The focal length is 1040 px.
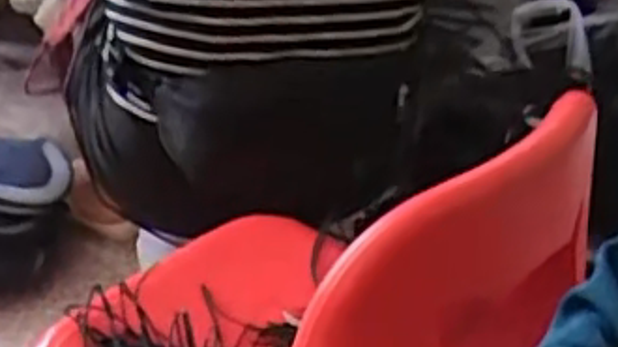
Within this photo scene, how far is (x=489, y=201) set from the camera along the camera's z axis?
570 mm

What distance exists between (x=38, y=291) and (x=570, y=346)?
1.178 m

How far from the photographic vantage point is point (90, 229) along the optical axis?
155.2cm

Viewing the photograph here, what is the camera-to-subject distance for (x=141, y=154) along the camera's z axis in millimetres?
1100

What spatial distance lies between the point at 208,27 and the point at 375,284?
0.519m

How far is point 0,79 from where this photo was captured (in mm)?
1843

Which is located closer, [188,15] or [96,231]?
[188,15]

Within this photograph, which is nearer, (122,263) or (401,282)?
(401,282)

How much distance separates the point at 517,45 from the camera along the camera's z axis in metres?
1.548

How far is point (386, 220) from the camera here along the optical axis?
547 mm

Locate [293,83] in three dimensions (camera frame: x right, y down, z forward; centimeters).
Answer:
(-1.6, -9.2, 106.7)

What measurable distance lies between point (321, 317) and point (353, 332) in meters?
0.024

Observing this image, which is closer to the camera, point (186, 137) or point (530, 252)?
point (530, 252)

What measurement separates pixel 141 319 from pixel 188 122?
25.8 cm

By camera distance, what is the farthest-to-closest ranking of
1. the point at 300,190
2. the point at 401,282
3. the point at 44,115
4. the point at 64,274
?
the point at 44,115
the point at 64,274
the point at 300,190
the point at 401,282

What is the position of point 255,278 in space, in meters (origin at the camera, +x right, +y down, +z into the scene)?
(-0.048, 0.095, 0.944)

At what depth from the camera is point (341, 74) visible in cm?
109.5

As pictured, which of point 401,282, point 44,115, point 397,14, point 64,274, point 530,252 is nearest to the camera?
point 401,282

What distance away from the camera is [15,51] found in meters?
2.217

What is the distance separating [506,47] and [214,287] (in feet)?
2.548

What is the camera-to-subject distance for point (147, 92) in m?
1.060

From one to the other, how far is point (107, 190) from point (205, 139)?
0.568 feet

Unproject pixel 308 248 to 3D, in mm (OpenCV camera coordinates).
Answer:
(-1, 72, 1002)
